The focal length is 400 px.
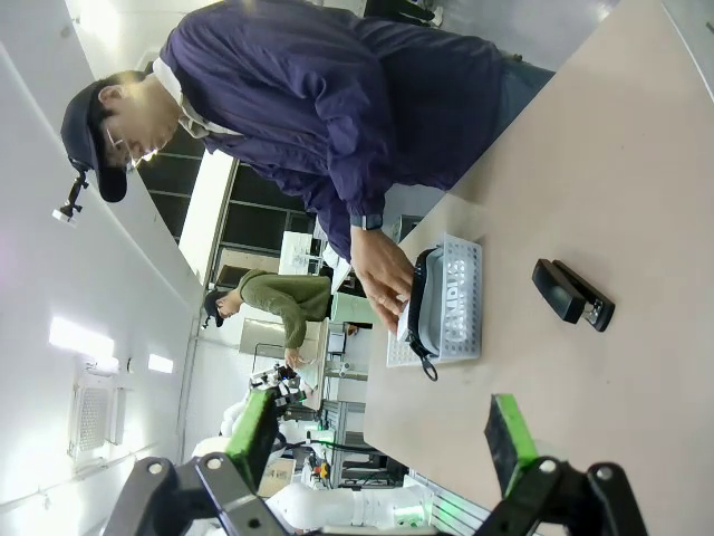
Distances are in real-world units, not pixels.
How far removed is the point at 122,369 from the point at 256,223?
10.461 feet

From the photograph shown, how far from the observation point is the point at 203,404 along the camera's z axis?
502.2 cm

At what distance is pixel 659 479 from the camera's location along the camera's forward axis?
0.24 m

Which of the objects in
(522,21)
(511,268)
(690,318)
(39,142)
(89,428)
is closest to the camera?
(690,318)

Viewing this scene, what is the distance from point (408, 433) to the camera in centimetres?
85.9

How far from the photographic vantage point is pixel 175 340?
4.48m

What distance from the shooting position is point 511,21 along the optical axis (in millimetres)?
2123

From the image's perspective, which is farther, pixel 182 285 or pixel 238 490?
pixel 182 285

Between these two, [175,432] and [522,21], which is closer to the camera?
[522,21]

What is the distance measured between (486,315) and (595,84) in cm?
37.9

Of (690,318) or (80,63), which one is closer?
(690,318)

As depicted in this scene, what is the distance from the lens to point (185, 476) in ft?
0.30

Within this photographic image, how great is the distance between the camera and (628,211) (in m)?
0.34

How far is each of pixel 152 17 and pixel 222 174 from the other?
9.405ft

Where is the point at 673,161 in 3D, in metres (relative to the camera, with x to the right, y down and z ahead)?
(0.293, -0.107, 0.282)

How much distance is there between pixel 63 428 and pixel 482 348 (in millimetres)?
2736

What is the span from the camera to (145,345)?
3.54m

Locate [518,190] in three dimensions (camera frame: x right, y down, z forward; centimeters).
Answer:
(24.2, -13.1, 56.7)

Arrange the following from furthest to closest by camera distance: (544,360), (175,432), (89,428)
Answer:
(175,432) > (89,428) > (544,360)

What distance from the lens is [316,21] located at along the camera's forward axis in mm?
563

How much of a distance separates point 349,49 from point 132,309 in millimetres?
3361

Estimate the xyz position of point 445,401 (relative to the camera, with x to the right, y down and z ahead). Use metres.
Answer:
(0.163, 0.230, 0.712)

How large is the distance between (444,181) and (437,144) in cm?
10.7
